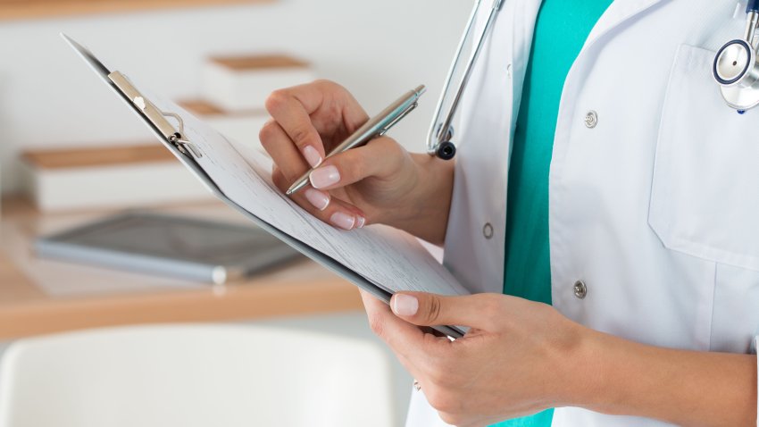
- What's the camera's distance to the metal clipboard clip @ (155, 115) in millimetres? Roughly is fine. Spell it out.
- eight hundred ninety millimetres
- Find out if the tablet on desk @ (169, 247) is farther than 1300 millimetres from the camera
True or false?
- true
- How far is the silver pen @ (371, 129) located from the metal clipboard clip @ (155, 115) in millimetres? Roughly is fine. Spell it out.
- one hundred ninety-one millimetres
